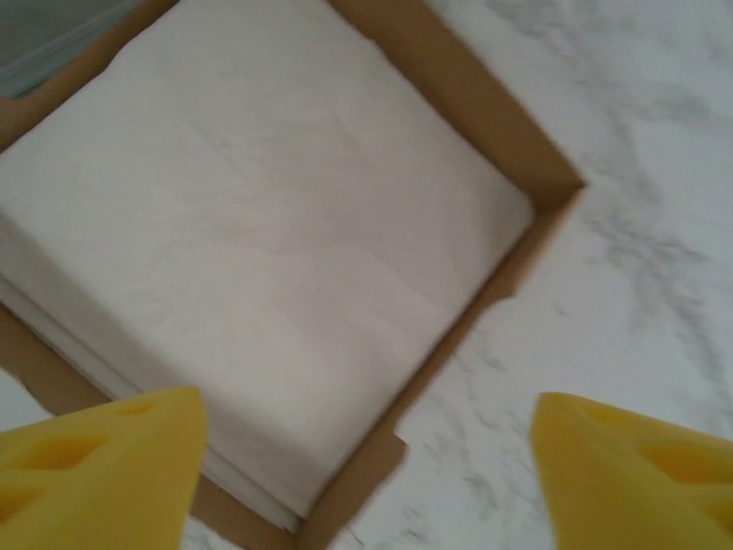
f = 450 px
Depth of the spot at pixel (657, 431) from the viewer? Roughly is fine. 7 cm.
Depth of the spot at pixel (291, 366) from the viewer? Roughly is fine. 21 cm.
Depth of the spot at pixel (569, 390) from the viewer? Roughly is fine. 26 cm.
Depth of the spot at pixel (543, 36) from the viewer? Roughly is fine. 28 cm.
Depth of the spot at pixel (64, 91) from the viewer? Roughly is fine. 19 cm.
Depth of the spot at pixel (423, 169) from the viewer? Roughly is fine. 23 cm.
